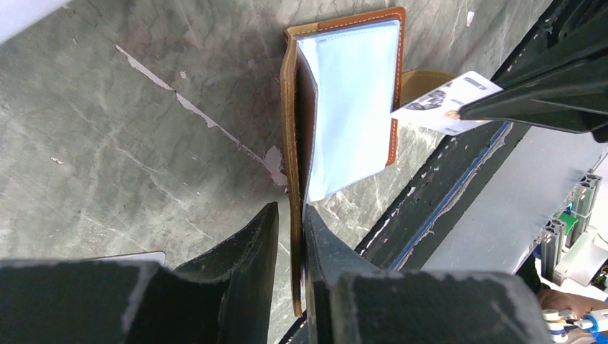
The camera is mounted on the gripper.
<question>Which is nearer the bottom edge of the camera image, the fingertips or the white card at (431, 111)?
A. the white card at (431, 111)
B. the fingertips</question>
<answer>B</answer>
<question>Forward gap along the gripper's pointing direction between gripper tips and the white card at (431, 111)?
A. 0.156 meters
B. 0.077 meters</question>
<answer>B</answer>
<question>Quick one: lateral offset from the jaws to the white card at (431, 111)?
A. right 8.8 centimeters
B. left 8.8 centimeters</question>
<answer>A</answer>
